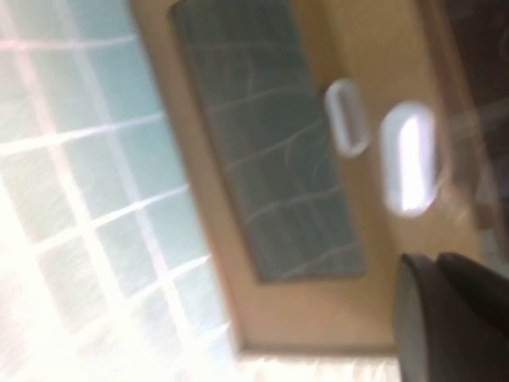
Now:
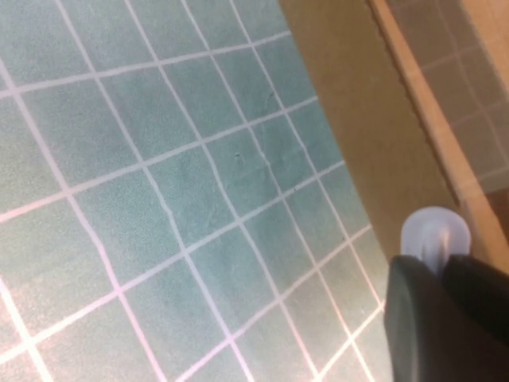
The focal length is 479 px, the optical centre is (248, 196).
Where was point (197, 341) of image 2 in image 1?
out of view
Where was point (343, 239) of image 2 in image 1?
[133, 203]
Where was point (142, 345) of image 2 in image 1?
out of view
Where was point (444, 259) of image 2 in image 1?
moved
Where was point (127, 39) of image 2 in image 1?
out of view
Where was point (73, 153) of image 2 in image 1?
out of view
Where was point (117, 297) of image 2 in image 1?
out of view
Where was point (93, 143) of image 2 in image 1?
out of view
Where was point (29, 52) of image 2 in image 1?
out of view
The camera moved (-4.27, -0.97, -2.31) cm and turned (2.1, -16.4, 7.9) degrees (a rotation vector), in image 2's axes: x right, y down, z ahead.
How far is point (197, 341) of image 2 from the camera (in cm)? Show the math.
In image 1: out of view, so can't triangulate
Depth by eye ≈ 20.7 cm
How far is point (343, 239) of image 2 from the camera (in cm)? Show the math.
In image 1: (133, 203)
Lens distortion: small
Without the rotation = (133, 203) rotated by (-2.1, 16.4, -7.9) degrees = (275, 226)
Shift in x = 275 - 343 = -68 px
Pixels from centre = 275 - 248 = 27 px
Depth = (focal length * move right - pixels from centre * move ahead) / shift = (479 * (-4.27) - 27 * (-2.31)) / (-68) = (-2045.33 - (-62.37)) / (-68) = -1982.96 / (-68) = 29.2 cm
